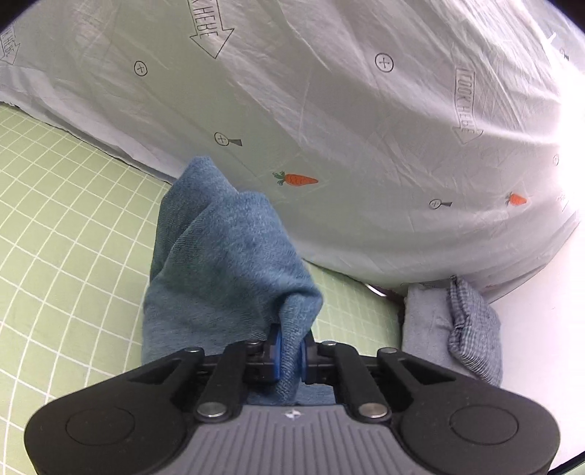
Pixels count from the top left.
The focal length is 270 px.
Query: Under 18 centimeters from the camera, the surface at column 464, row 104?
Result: no
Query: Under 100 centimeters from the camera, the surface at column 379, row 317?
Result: yes
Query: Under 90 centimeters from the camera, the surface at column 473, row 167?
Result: yes
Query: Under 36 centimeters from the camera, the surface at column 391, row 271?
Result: no
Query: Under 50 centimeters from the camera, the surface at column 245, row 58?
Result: yes
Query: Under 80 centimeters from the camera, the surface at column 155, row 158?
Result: yes
